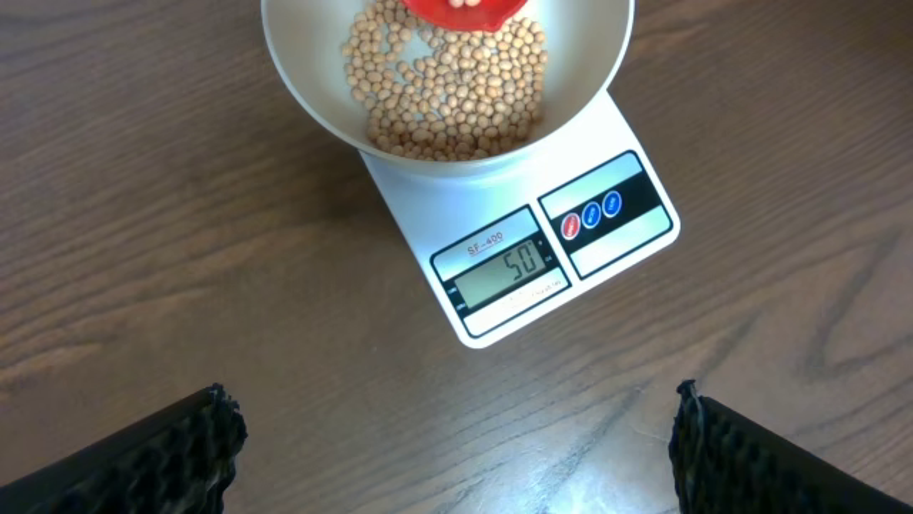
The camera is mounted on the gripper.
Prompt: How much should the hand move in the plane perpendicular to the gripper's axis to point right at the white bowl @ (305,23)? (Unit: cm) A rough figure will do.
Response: left: 7, up: 8

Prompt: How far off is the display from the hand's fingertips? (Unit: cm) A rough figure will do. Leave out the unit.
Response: 18

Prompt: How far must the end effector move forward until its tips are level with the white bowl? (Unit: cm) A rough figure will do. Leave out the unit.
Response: 18

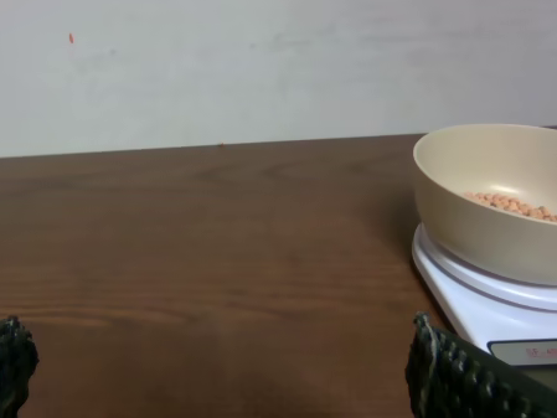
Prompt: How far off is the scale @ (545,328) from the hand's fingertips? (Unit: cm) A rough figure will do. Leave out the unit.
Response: 27

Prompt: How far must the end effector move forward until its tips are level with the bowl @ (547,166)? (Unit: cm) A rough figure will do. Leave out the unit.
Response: 26

